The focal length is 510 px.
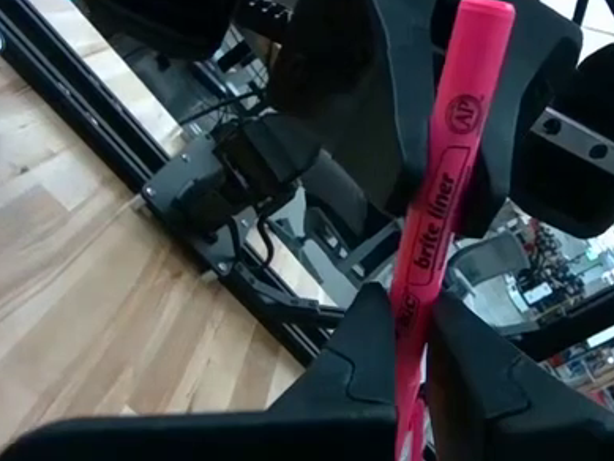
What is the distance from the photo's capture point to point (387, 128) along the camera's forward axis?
0.103m

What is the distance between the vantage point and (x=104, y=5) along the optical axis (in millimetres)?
150

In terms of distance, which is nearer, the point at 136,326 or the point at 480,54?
the point at 480,54

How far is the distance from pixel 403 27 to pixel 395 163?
0.040 metres

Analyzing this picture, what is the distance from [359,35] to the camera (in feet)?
0.447

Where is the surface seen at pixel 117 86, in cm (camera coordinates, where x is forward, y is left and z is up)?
(62.3, 21.7, 16.8)

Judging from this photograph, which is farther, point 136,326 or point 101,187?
point 101,187

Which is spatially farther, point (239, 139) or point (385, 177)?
point (239, 139)

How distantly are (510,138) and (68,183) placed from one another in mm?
457

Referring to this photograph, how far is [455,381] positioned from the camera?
0.074 metres

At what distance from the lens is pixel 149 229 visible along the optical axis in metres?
0.542

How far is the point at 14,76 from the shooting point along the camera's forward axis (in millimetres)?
505

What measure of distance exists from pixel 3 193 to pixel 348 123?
1.264 feet

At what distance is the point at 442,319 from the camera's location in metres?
0.088

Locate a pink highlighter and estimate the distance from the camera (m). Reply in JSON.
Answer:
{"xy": [441, 190], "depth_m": 0.091}

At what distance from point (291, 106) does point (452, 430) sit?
104mm

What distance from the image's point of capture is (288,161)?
1.682 ft

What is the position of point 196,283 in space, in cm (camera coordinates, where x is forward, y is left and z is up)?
(55.7, 11.4, -5.6)
